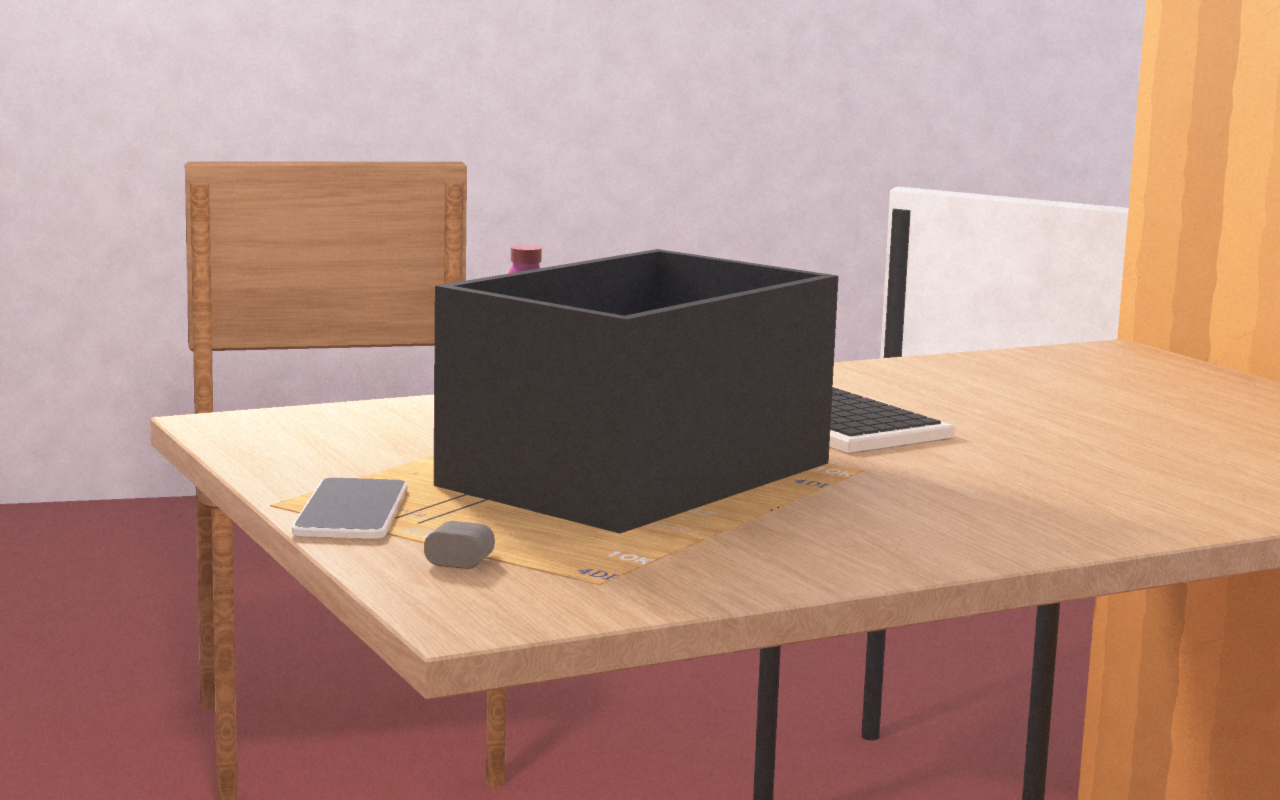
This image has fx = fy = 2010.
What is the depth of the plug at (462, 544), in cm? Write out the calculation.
Physical span ≈ 5.0 cm
Endpoints: (424, 541), (493, 548)
Span in the image = √((493 - 424)² + (548 - 541)²) = 69 px
Distance from the camera = focal length × physical span / span in the image = 2010 × 5.0 / 69 = 145.7 cm
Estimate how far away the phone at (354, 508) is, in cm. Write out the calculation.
Physical span ≈ 7.2 cm
Endpoints: (305, 507), (397, 510)
Span in the image = √((397 - 305)² + (510 - 507)²) = 92 px
Distance from the camera = focal length × physical span / span in the image = 2010 × 7.2 / 92 = 157.3 cm
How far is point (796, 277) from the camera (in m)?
1.775
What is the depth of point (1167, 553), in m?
1.569
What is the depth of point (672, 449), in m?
1.604
